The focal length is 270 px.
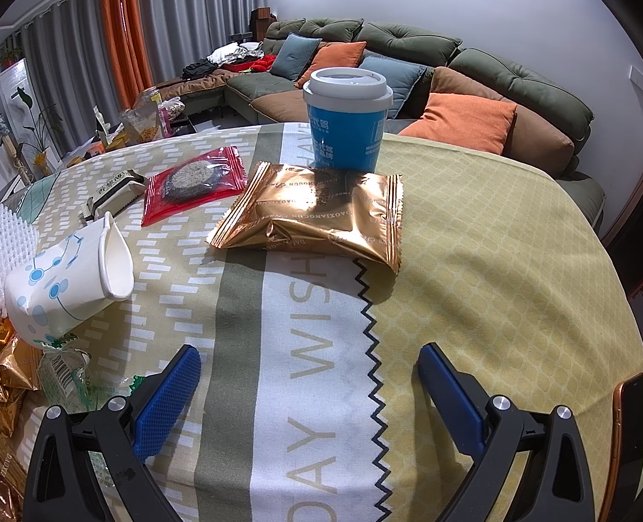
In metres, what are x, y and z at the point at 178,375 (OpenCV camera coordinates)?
(-0.053, 0.042, 0.081)

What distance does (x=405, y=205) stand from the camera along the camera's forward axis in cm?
16.9

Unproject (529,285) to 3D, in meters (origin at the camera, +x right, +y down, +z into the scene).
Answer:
(0.134, 0.014, 0.131)

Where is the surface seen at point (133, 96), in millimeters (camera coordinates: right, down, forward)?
(-2281, -2090, 2173)

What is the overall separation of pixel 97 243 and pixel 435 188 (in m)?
0.216

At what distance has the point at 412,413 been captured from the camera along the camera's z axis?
0.093 metres

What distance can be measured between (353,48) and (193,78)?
161.8cm

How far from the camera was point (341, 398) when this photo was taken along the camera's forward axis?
0.097 m

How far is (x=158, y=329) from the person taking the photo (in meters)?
0.111

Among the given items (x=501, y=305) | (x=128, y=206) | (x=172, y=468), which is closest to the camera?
(x=172, y=468)

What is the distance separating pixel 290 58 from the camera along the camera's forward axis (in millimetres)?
1516

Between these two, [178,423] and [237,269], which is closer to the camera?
[178,423]

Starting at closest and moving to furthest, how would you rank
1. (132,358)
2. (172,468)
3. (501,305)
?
(172,468) < (132,358) < (501,305)

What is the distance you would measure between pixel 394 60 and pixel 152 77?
9.905 ft

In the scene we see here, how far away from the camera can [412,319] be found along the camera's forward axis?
0.120m

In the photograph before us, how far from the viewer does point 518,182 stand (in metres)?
0.210

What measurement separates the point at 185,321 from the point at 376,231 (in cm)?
10.8

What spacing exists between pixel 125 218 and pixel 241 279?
0.122m

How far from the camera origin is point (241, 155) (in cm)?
20.0

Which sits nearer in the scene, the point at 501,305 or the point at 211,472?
the point at 211,472

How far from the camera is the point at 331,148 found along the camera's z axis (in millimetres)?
170

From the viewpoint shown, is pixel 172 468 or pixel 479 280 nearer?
pixel 172 468

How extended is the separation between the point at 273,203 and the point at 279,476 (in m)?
0.138
